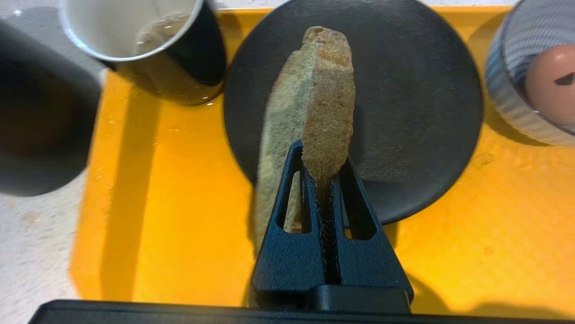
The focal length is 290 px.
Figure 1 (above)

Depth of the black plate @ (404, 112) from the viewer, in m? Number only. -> 0.232
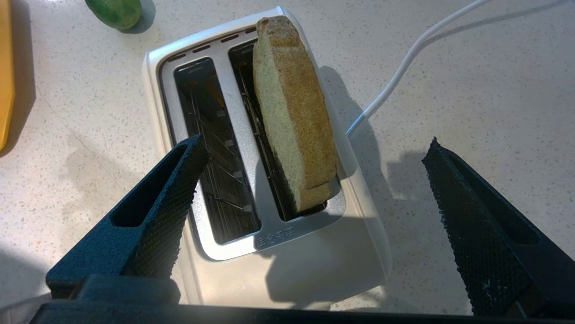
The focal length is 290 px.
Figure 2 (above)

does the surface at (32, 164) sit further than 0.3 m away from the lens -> yes
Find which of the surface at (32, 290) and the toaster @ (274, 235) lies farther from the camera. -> surface at (32, 290)
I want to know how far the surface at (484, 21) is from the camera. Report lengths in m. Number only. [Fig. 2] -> 0.373
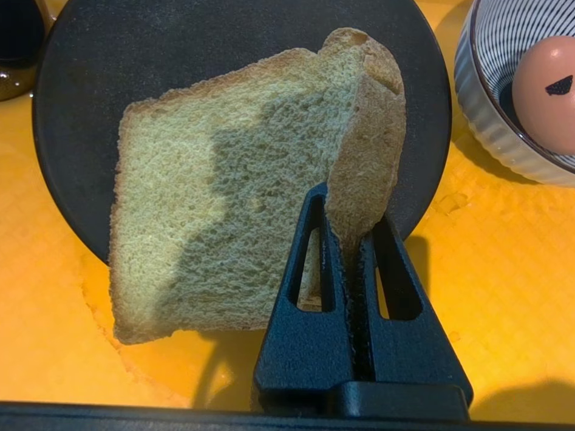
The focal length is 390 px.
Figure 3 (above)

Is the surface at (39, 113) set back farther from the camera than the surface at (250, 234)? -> yes
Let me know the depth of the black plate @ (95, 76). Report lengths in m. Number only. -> 0.194
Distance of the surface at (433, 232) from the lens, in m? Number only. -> 0.205
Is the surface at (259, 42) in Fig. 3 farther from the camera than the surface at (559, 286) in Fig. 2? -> yes
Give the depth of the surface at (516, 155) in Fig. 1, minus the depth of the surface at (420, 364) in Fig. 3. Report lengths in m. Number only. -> 0.159
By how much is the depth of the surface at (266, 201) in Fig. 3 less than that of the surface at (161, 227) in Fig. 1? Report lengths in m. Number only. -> 0.101
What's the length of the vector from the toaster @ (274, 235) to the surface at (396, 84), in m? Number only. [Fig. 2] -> 0.276
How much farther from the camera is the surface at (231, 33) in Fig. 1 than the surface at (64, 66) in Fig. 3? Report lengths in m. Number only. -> 0.075
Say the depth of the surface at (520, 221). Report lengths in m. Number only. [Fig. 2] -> 0.078
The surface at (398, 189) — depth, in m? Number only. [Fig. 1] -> 0.219
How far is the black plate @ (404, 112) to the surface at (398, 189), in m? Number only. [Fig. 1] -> 0.063
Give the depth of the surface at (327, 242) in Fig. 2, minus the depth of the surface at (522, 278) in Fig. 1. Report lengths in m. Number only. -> -0.047
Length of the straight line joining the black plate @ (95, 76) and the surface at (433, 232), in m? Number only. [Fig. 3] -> 0.188
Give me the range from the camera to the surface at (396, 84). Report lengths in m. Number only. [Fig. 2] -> 0.362
